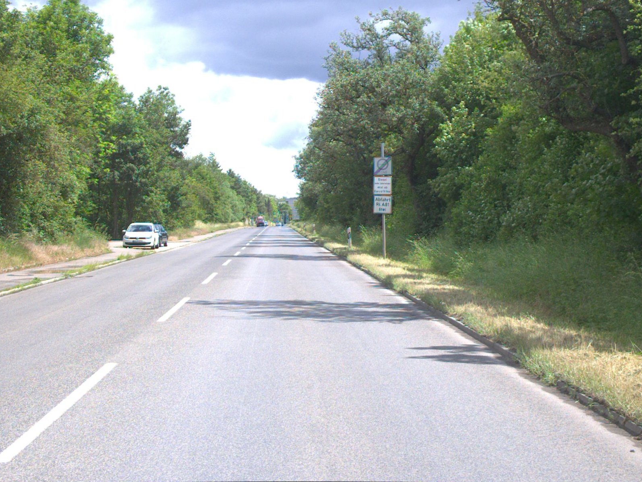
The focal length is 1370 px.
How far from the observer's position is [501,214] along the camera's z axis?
41.9 meters

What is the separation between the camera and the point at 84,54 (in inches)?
2396

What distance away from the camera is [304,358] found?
1468 centimetres

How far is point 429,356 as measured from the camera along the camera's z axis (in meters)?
15.3

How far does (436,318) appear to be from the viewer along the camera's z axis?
20.8 metres

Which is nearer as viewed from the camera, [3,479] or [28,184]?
[3,479]

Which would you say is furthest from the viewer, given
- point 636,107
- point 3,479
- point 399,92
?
point 399,92

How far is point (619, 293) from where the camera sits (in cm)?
2148

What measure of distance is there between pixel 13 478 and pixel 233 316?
1285 centimetres

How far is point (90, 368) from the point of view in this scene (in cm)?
1374

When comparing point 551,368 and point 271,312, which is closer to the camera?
point 551,368

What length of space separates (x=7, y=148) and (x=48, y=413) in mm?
40839

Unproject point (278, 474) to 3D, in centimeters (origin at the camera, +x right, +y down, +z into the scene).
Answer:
(-26, 138, 821)

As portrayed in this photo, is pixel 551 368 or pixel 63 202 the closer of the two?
pixel 551 368

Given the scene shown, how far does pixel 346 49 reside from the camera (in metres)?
55.4

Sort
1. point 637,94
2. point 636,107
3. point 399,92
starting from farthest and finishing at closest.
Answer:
1. point 399,92
2. point 636,107
3. point 637,94

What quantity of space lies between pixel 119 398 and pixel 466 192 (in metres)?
38.2

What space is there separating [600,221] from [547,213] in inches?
307

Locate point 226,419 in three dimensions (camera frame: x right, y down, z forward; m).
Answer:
(-0.72, 1.33, 10.35)

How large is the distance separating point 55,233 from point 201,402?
45.5 metres

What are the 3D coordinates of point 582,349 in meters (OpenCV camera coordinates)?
(2.71, 1.12, 14.33)

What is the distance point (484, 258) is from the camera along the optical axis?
121 feet

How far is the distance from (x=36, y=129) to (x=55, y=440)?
3930 centimetres
